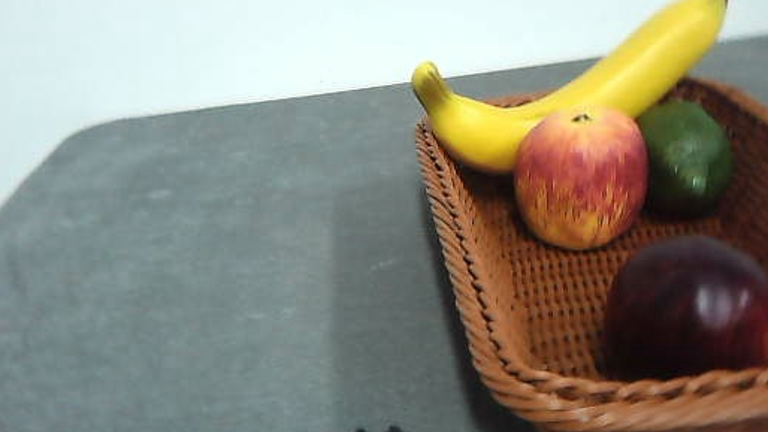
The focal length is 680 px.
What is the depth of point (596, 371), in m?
0.297
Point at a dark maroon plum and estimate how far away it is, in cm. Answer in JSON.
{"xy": [692, 307], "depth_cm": 24.5}
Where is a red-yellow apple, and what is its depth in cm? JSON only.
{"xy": [580, 177], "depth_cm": 34.1}
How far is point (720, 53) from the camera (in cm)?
67.8
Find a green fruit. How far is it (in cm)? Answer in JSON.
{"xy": [685, 153], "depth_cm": 36.4}
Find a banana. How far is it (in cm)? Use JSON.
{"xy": [592, 79], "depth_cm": 40.6}
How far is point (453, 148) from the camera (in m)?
0.395
